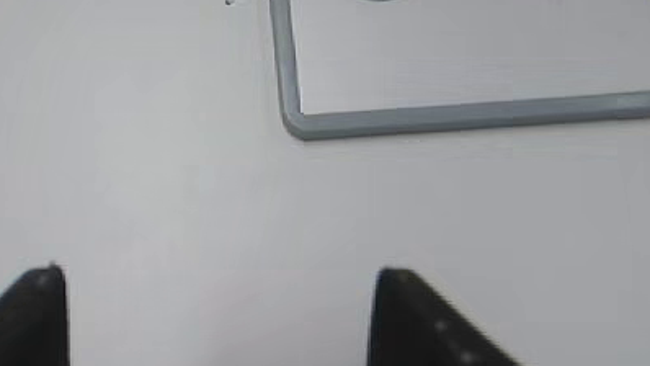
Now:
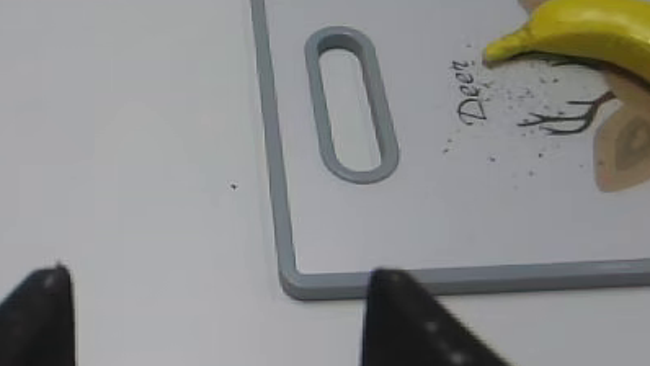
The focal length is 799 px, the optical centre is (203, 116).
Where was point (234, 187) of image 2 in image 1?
[229, 2]
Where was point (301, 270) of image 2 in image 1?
[304, 111]
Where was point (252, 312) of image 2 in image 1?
[249, 155]
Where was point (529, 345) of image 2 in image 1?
[555, 188]
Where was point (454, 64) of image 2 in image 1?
out of view
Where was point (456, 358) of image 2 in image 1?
on the gripper
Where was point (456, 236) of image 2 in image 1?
[485, 62]
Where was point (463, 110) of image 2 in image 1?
out of view
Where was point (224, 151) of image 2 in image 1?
out of view
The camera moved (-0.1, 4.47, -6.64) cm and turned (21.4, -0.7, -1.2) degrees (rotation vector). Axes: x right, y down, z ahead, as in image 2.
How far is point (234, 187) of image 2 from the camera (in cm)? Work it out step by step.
Same point in image 1: (229, 2)
Lens distortion: small
Without the rotation = (229, 2) rotated by (-21.4, 0.7, 1.2) degrees = (239, 305)
Parallax in y = 305 - 187 = 118 px
Pixels from centre = 305 - 116 = 189 px
Depth = (focal length · move down - pixels from centre · move ahead) / parallax = (799 · 4.47 - 189 · (-6.64)) / 118 = (3571.53 - (-1254.96)) / 118 = 4826.49 / 118 = 40.9 cm
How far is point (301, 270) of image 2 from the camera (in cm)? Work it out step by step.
Same point in image 1: (304, 111)
Lens distortion: small
Without the rotation = (304, 111) rotated by (-21.4, 0.7, 1.2) degrees = (318, 426)
Parallax in y = 426 - 270 = 156 px
Pixels from centre = 426 - 116 = 310 px
Depth = (focal length · move down - pixels from centre · move ahead) / parallax = (799 · 4.47 - 310 · (-6.64)) / 156 = (3571.53 - (-2058.4)) / 156 = 5629.93 / 156 = 36.1 cm
